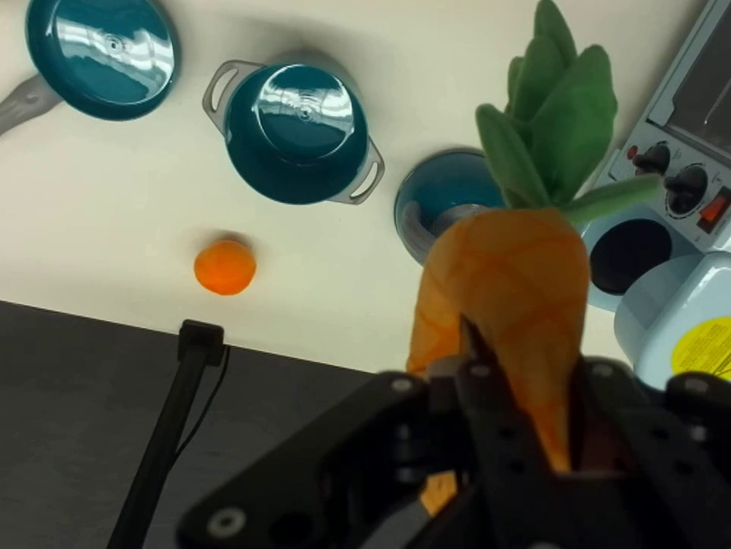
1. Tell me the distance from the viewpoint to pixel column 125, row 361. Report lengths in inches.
About 52.2 in
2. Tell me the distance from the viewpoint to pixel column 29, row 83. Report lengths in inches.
About 18.8 in
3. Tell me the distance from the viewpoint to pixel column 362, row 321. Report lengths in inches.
About 24.7 in
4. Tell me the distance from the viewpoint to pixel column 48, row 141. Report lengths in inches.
About 20.6 in
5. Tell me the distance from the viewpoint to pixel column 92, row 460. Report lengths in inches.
About 46.1 in
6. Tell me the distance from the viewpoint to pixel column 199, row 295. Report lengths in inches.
About 24.1 in
